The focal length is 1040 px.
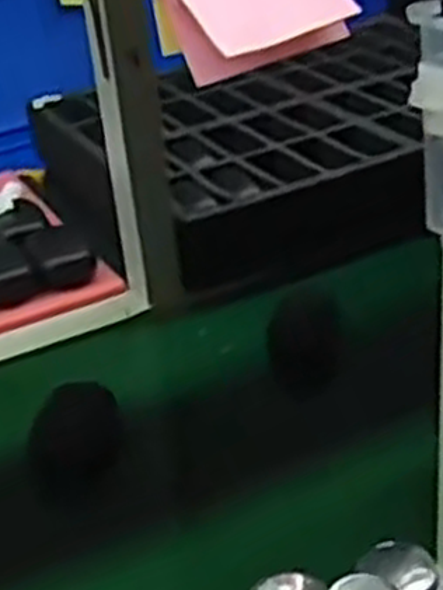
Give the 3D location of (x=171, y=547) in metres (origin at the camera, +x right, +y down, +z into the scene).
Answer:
(-0.040, 0.205, 0.840)

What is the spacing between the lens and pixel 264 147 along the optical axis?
1099 mm

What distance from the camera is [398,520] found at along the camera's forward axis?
72.3 cm

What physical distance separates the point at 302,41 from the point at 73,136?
2.678 ft

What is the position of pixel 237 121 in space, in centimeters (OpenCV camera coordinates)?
(1.9, -19.5, 118.4)

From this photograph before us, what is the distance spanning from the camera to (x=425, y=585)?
47.2cm

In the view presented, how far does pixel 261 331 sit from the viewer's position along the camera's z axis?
0.899 meters

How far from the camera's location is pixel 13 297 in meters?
0.977

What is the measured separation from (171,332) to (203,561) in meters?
0.219

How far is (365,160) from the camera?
1021 mm

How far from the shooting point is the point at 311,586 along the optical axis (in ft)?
1.488

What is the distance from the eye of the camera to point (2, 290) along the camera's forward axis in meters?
0.977

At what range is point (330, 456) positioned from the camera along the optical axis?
82.2cm

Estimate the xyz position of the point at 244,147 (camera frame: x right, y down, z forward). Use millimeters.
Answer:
(25, -156, 1115)

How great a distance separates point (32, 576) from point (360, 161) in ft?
1.628
